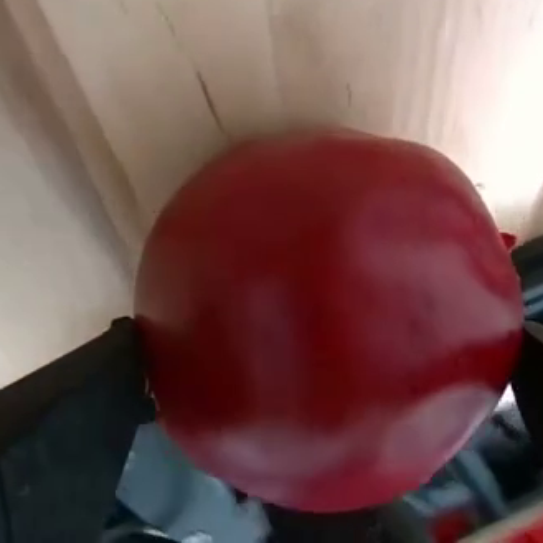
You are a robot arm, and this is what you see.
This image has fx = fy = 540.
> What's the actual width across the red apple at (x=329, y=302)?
7.0 cm
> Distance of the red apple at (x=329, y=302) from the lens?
8.3 cm
